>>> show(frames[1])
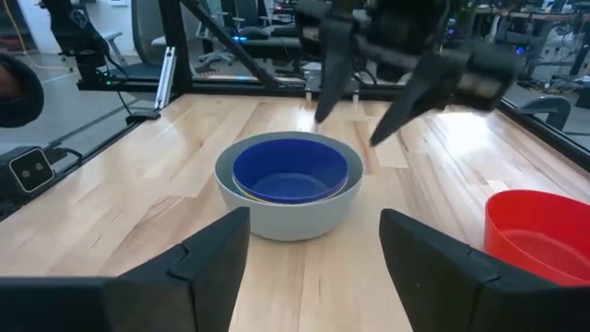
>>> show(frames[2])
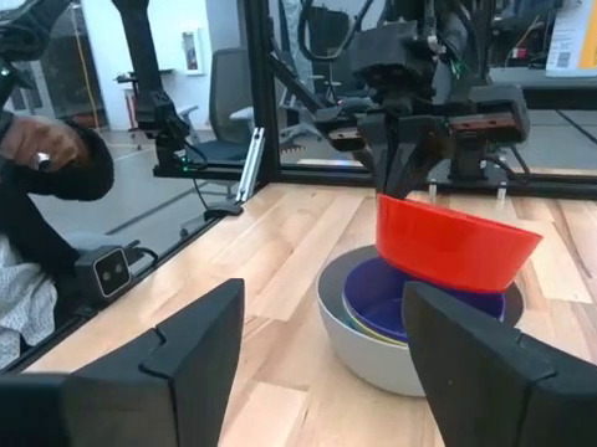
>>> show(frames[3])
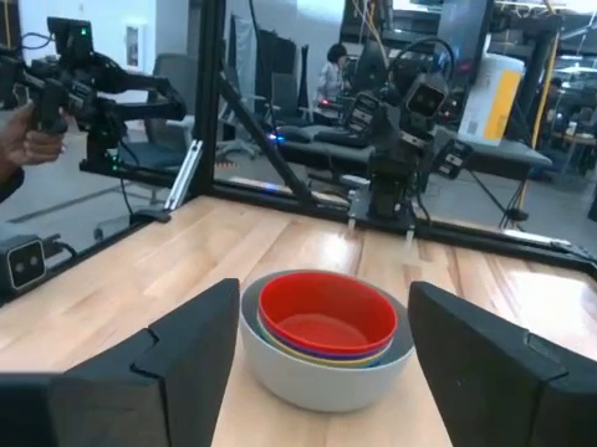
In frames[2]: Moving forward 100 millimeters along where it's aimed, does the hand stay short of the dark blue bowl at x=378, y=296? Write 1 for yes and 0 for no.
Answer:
1
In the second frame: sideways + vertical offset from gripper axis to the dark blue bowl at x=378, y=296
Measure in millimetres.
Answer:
right: 67 and down: 133
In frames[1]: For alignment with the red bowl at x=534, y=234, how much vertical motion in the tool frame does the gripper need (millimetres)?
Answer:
down: 114
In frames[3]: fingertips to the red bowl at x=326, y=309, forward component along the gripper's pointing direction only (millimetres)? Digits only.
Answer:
257
